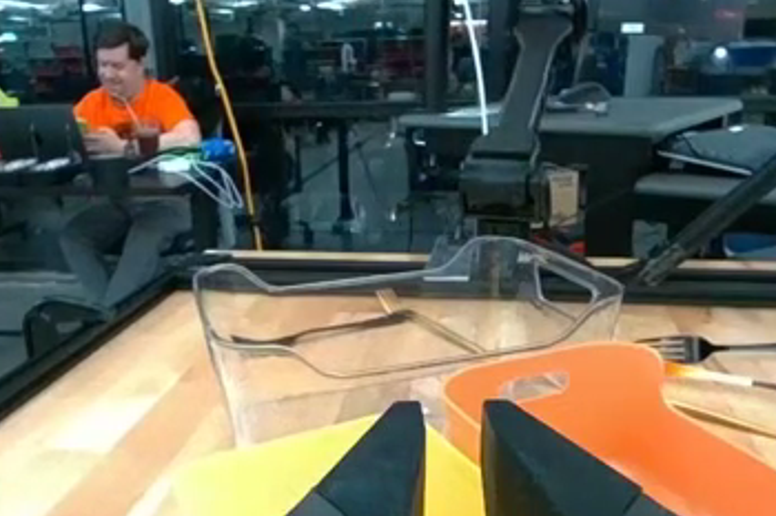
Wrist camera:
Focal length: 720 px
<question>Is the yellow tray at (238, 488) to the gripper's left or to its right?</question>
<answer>left</answer>
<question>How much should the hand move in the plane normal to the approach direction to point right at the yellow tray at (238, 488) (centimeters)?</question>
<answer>left by 8.2; down by 15.2</answer>
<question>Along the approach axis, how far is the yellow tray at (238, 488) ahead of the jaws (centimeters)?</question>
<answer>20.7</answer>
